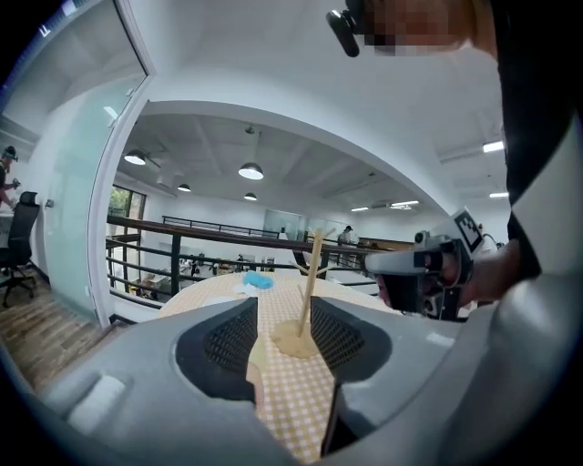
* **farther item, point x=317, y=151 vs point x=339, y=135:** Point x=317, y=151.
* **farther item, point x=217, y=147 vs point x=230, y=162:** Point x=230, y=162.
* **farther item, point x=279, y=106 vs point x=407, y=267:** Point x=279, y=106.
